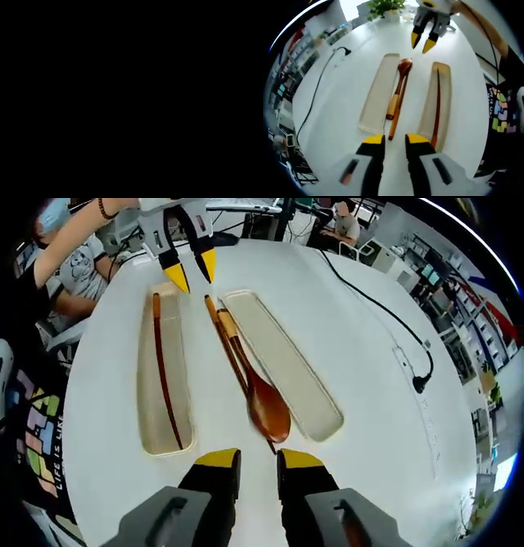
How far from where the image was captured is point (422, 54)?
251mm

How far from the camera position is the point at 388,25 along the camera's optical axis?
1.663ft

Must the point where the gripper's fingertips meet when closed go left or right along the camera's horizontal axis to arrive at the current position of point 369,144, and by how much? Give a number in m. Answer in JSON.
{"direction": "left", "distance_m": 0.023}

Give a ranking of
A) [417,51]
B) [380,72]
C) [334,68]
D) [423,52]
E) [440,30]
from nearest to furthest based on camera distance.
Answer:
[440,30], [423,52], [380,72], [417,51], [334,68]

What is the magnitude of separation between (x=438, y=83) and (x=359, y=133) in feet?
0.698

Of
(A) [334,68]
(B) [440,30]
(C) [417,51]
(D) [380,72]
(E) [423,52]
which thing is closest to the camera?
(B) [440,30]

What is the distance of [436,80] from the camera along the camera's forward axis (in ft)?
0.634

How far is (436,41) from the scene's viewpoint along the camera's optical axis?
161 mm

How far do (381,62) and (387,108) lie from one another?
0.160 m

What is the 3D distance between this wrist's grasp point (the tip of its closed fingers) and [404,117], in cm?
4.3

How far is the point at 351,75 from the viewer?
0.812 ft

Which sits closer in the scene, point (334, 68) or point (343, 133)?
point (343, 133)

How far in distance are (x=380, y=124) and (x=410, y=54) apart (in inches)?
9.02

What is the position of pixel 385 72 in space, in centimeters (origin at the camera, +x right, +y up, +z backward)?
(-2.9, 6.4, -22.7)

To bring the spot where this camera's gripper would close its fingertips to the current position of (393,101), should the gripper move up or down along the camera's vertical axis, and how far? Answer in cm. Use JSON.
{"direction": "up", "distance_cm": 3.9}

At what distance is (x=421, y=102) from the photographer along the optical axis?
0.173 meters

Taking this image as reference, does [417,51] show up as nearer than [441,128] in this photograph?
No

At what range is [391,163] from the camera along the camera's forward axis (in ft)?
0.396

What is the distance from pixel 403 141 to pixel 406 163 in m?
0.046

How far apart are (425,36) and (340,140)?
51.0 centimetres

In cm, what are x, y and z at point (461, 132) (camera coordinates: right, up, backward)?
(13.5, -7.4, -12.5)

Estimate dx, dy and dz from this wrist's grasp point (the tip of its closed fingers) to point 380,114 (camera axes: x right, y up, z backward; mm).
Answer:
(-30, 14, -48)

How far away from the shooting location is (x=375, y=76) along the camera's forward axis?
0.740ft

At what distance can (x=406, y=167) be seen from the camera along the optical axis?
114mm

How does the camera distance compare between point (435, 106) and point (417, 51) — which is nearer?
point (435, 106)

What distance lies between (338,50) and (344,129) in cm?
54.7

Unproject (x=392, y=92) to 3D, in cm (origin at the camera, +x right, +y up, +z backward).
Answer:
(-0.8, 0.8, -19.3)
